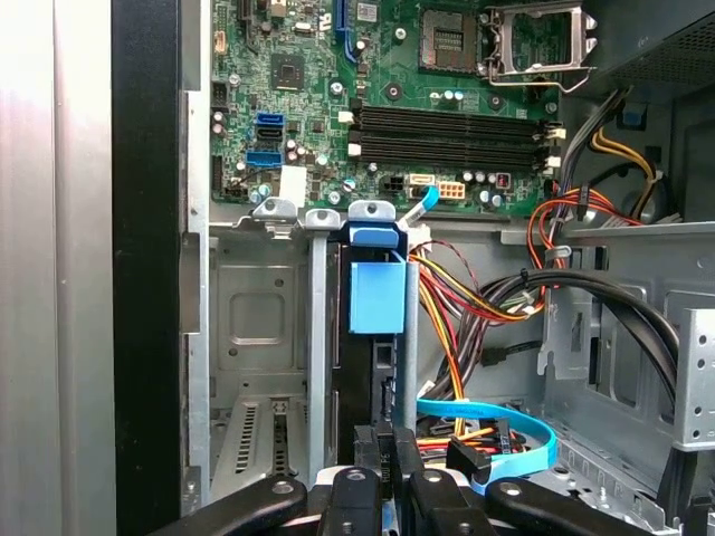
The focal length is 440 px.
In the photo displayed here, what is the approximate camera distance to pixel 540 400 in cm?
34.7

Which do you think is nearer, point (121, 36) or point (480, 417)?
point (121, 36)

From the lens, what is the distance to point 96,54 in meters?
0.286

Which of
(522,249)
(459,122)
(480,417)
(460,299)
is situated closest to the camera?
(480,417)

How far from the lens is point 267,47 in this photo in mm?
283

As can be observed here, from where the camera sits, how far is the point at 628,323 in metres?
0.239

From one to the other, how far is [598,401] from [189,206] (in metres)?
0.273

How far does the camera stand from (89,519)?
0.302 m

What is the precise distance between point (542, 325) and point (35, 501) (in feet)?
1.242

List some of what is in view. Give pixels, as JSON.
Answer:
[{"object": "coloured cables", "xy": [469, 303]}]

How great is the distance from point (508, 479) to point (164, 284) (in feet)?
0.357

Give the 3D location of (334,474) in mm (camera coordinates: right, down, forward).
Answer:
(-6, 53, 118)

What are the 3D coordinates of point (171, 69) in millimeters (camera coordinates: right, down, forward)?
(-54, -61, 130)

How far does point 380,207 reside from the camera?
159mm

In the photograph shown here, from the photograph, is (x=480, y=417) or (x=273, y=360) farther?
(x=273, y=360)

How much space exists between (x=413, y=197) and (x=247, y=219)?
164 mm

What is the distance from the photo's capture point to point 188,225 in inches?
5.49

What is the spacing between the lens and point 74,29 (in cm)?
28.2
